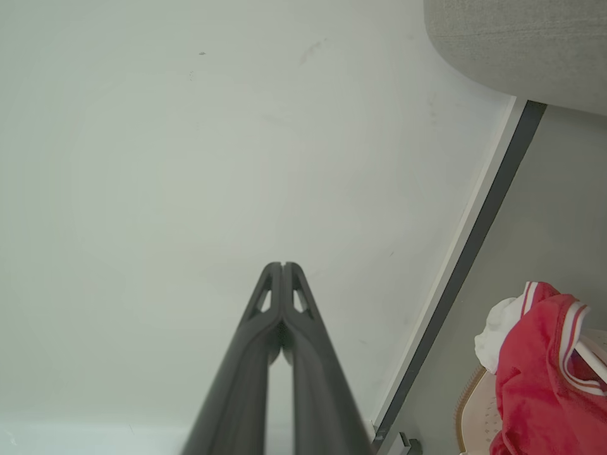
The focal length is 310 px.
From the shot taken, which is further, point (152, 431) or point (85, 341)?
point (152, 431)

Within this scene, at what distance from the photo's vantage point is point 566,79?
23.5 cm

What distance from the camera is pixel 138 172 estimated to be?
54.4 centimetres

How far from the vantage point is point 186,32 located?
0.461 meters

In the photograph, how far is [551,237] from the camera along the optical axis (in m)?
0.543

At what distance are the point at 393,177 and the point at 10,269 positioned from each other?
31.69 inches

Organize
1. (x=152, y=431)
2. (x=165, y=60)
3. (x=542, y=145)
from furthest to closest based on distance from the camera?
(x=152, y=431) → (x=542, y=145) → (x=165, y=60)

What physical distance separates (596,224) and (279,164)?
506 millimetres

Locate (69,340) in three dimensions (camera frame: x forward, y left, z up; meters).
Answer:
(0.701, 0.578, -0.279)

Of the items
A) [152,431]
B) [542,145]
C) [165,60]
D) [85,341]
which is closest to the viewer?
[165,60]

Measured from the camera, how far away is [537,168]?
0.584m

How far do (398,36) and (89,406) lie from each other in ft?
3.860

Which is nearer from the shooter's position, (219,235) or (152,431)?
(219,235)

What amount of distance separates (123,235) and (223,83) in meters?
0.351

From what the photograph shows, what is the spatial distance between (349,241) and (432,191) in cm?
18.9

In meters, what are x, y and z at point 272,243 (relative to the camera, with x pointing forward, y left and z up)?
(0.642, 0.066, -0.033)

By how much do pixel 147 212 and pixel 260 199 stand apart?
21.9 centimetres

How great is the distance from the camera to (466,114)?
0.566 meters

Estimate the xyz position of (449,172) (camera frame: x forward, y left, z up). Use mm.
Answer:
(612, -277, 104)

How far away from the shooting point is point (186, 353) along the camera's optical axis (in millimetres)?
768

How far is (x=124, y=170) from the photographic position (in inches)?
21.25

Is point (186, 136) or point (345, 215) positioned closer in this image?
point (186, 136)

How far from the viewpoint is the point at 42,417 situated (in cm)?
82.2
